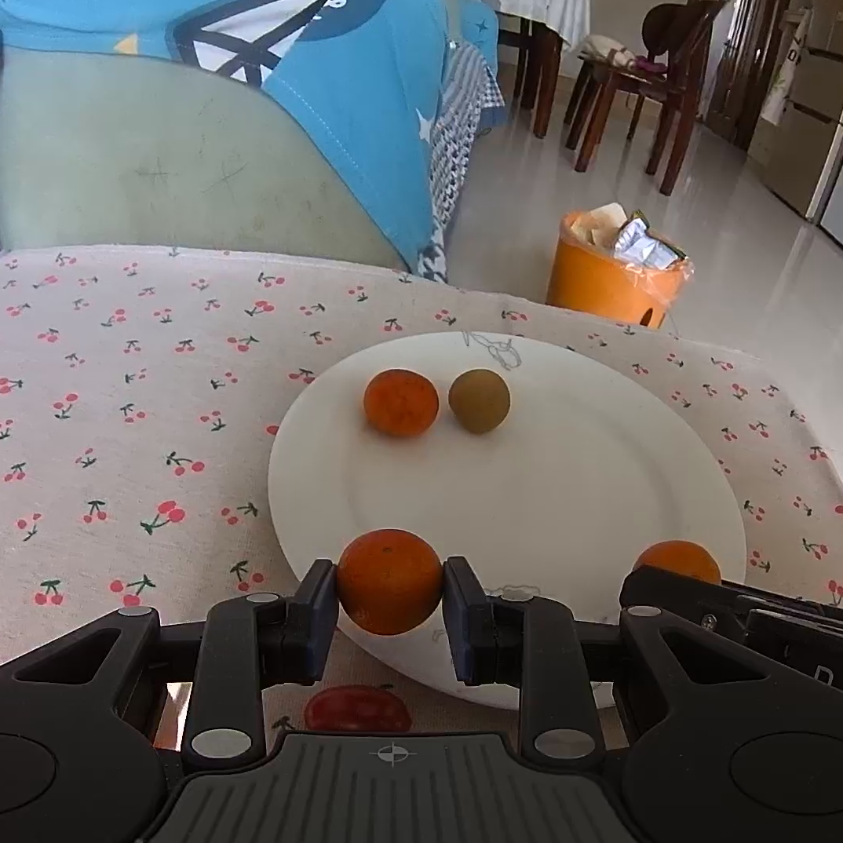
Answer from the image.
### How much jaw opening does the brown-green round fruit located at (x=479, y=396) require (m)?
Around 0.03m

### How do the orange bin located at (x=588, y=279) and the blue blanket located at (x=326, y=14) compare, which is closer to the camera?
The blue blanket

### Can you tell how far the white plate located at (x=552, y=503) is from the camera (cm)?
Around 24cm

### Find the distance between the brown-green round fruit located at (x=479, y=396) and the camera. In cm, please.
Around 26cm

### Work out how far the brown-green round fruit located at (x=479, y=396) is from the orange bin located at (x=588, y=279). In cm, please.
Around 54cm

